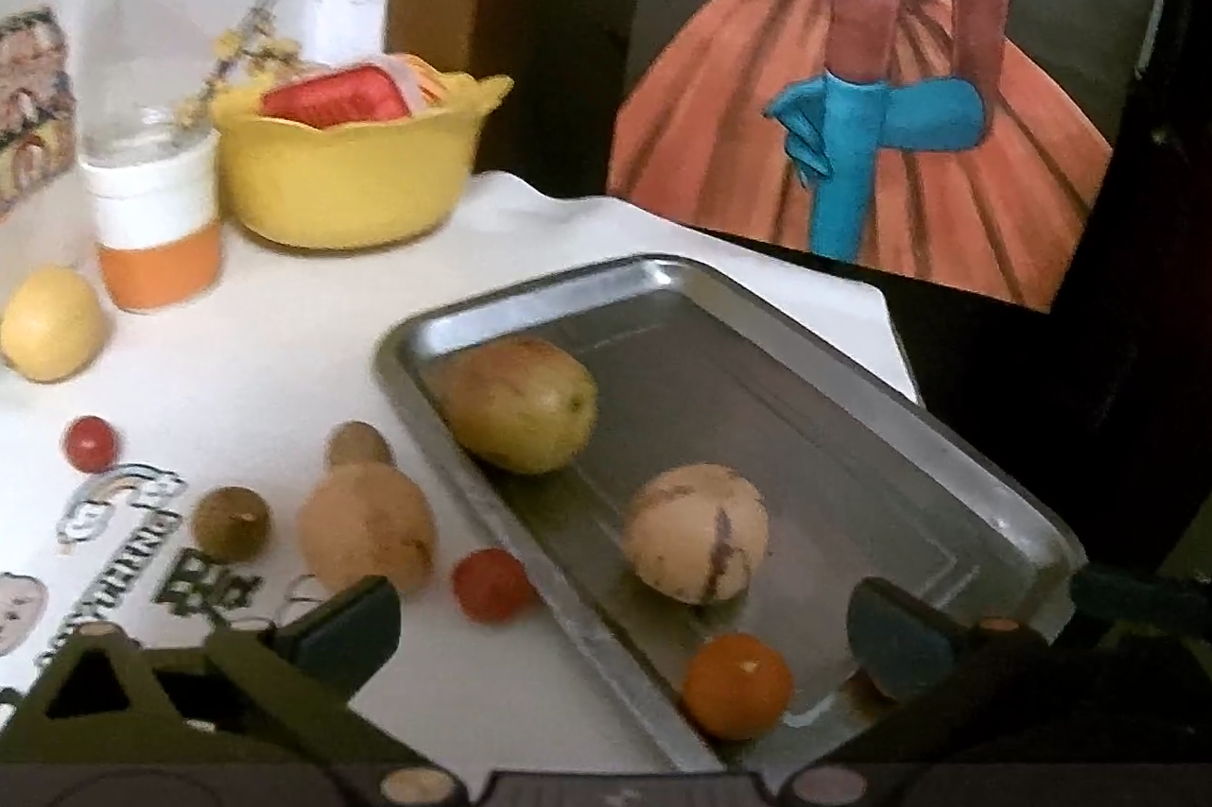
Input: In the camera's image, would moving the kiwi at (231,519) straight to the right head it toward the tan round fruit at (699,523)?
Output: yes
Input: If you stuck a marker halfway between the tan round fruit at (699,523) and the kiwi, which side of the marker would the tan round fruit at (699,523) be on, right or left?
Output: right
